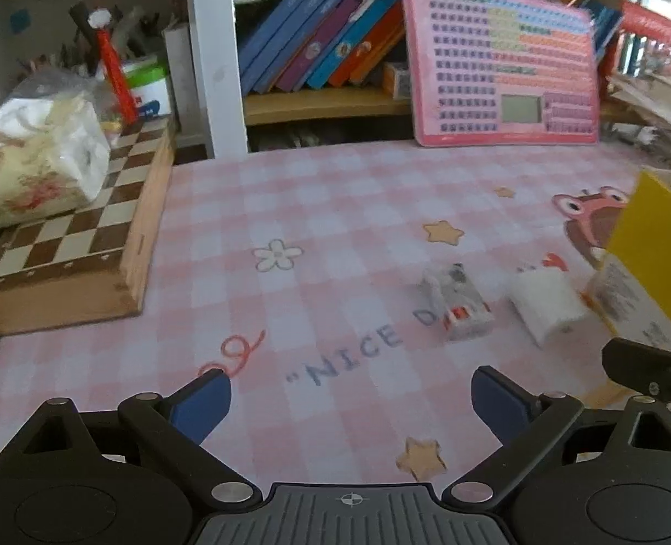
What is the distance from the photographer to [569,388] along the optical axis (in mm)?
221

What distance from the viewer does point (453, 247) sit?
32.4 centimetres

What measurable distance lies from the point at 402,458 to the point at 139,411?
0.15 m

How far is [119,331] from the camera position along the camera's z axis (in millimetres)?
256

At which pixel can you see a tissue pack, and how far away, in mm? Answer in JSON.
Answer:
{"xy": [34, 160], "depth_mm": 237}

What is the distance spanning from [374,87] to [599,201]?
0.32 metres

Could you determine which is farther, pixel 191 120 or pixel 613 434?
pixel 191 120

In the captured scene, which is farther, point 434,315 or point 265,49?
point 265,49

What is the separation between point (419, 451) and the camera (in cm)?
19.9

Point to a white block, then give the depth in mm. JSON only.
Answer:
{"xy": [544, 302], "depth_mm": 244}

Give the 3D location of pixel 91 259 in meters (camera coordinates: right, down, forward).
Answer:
(-0.166, -0.009, 0.242)

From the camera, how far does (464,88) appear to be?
443 millimetres

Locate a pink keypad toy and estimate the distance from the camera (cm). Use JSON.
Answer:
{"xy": [503, 66], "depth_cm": 44.3}

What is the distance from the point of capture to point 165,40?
39.6 centimetres

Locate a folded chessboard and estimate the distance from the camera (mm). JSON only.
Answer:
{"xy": [77, 251], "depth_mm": 246}

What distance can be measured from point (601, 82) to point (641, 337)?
561 mm

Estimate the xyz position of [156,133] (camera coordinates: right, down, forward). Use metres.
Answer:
(-0.193, -0.148, 0.392)

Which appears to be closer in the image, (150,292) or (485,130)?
(150,292)

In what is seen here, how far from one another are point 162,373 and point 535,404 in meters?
0.21

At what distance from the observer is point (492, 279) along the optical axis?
0.971 feet

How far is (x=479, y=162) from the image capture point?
1.436 ft
